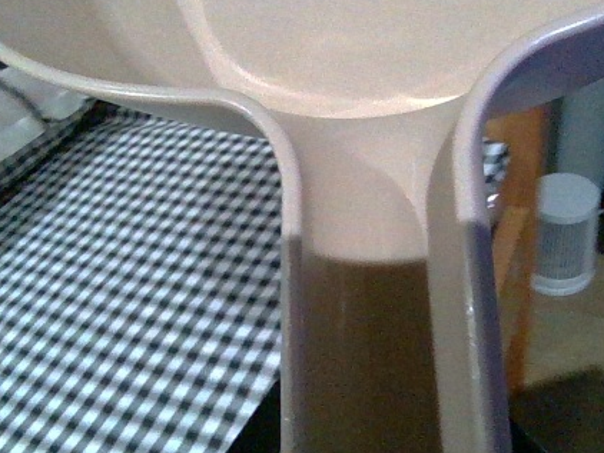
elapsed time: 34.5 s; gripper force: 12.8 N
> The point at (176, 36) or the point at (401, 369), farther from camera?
point at (176, 36)
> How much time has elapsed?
34.5 s
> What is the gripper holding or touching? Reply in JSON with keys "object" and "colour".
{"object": "large smooth item with a raised rim and a channelled, handle-like part", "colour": "beige"}
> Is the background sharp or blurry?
Somewhat blurry
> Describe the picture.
A large beige item with a raised rim and a handle-like channel fills the foreground, with a black-and-white checked cloth, a wooden edge and a pale cylindrical container blurred behind it.
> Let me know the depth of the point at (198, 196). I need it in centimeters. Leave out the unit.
56.7
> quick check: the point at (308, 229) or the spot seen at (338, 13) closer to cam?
point at (308, 229)
